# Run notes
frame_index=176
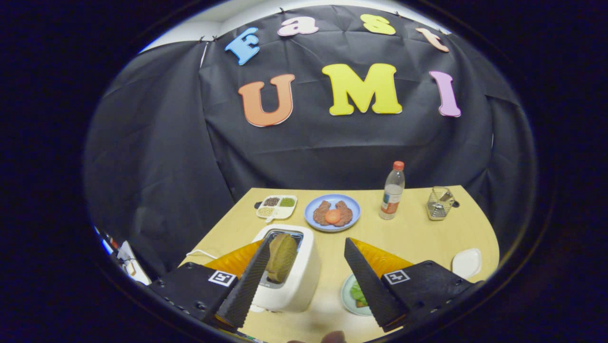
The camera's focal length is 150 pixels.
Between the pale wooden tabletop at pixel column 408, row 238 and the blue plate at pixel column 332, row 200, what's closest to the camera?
the pale wooden tabletop
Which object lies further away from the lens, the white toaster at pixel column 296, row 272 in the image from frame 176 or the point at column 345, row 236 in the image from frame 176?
the point at column 345, row 236 in the image from frame 176
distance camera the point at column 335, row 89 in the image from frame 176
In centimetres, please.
about 61.4 cm
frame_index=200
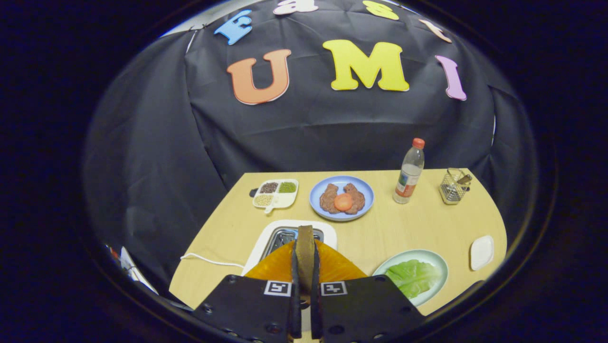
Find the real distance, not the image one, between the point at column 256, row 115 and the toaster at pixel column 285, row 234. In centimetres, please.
about 62.1 cm
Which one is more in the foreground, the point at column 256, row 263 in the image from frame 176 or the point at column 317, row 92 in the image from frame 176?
the point at column 256, row 263 in the image from frame 176
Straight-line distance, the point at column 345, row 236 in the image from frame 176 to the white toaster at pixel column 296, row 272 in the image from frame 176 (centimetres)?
about 29.2 cm
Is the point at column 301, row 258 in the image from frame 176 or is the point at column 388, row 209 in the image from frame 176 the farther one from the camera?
the point at column 388, row 209 in the image from frame 176
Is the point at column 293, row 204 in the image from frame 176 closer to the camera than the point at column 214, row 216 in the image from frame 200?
no
